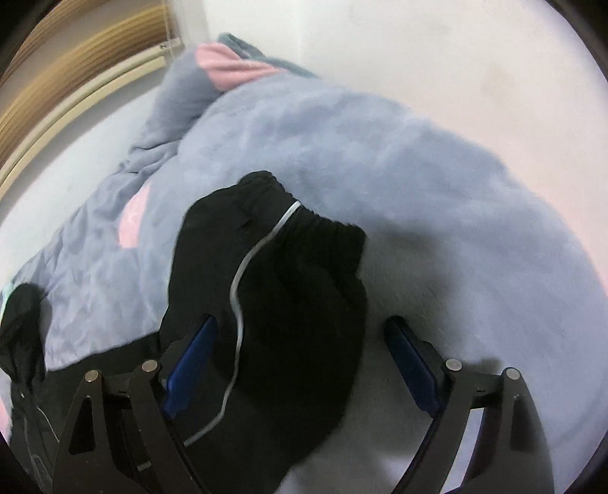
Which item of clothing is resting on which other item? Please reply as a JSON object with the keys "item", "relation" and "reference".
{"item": "black garment", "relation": "on", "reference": "greyish-blue fabric cover"}

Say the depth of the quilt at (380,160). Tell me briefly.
Depth: 0.117 m.

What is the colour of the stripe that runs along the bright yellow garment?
The garment is black, not yellow; its stripe is white.

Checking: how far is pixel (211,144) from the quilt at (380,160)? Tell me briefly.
Around 0.150 m.

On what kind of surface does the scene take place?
The scene takes place on a soft, plush-looking fabric cover that is mostly greyish blue with some pink patches.

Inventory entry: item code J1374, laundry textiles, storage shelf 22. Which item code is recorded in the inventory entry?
The recorded item code is J1374.

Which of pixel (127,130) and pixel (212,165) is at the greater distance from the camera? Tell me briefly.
Pixel (127,130), I'd say.

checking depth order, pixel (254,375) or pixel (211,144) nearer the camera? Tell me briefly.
Pixel (254,375), by the look of it.

